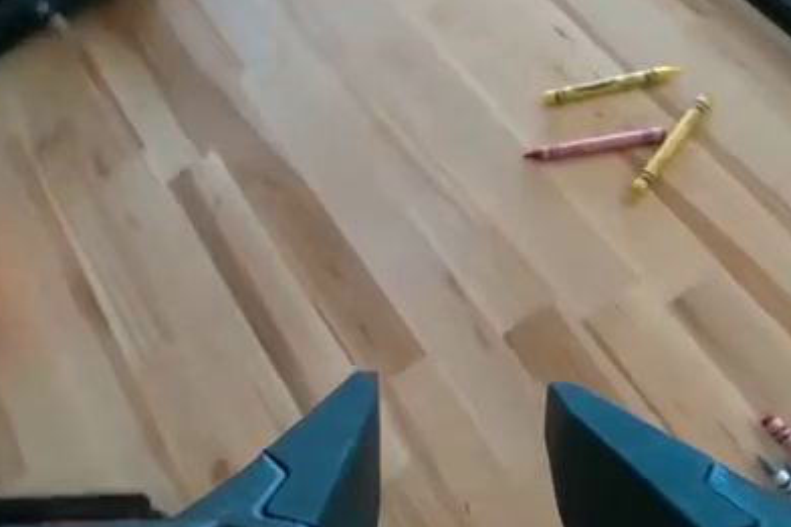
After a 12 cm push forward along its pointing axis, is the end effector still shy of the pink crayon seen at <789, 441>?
Yes
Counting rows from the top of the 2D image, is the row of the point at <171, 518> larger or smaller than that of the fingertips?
Larger
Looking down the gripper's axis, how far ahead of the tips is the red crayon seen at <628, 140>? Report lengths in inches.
13.6 in
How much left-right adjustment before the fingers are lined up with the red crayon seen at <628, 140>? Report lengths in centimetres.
12.8 cm to the right
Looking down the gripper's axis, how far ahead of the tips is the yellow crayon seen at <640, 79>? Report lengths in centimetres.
37.1 cm
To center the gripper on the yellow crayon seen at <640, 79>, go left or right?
Right
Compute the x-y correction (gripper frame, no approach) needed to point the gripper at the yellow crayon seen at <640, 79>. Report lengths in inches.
5.5 in to the right, 1.4 in up
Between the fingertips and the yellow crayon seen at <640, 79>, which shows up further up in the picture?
The yellow crayon seen at <640, 79>
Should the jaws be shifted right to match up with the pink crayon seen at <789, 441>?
Yes
